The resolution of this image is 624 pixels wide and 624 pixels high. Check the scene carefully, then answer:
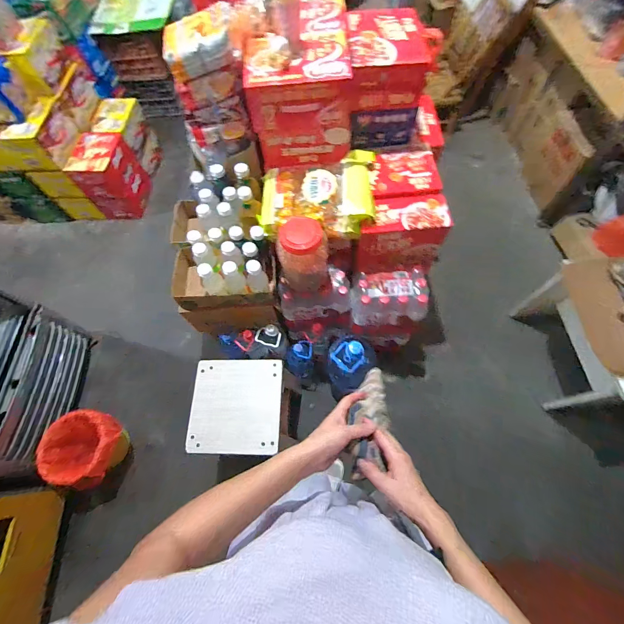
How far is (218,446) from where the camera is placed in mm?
894

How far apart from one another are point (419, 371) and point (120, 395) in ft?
4.274

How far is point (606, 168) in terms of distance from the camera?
1.562 meters

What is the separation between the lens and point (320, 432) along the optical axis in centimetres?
46.3

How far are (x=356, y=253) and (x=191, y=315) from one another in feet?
2.058

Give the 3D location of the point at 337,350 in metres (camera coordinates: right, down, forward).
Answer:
(0.091, 0.140, 1.128)

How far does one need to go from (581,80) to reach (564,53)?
0.639ft

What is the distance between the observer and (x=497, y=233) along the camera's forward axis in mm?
2057

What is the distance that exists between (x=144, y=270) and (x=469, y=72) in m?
2.273

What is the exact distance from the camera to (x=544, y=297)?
1396 millimetres

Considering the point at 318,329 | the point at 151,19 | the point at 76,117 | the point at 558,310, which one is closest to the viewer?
the point at 318,329

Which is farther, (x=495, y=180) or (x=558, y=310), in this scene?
(x=495, y=180)

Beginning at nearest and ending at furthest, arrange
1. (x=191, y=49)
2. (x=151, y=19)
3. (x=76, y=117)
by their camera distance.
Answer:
(x=191, y=49)
(x=76, y=117)
(x=151, y=19)

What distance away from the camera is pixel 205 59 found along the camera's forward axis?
0.812m

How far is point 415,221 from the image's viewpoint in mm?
966

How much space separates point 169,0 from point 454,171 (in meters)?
1.988

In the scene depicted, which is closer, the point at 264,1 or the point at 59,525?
the point at 264,1

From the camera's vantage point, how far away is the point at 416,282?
1.070 m

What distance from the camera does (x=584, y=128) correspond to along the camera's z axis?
1.624 metres

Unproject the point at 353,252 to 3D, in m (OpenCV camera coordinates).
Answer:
(0.150, -0.214, 1.121)

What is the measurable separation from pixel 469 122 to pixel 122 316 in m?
2.405

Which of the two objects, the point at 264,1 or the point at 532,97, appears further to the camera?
the point at 532,97

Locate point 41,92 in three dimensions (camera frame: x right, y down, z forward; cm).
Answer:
(-122.0, -99.2, 141.4)
